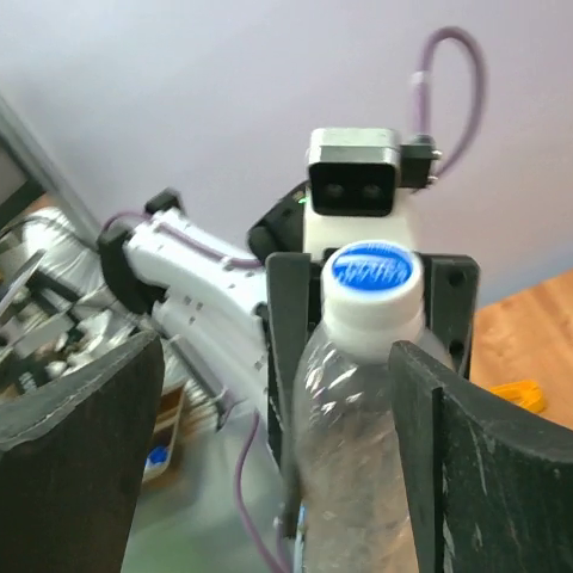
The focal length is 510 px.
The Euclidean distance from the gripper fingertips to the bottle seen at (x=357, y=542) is 89 mm.
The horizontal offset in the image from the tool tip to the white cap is 29 mm to the right.
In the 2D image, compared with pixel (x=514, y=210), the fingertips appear lower.
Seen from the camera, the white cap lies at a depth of 152 mm.
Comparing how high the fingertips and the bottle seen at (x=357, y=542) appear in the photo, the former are higher.
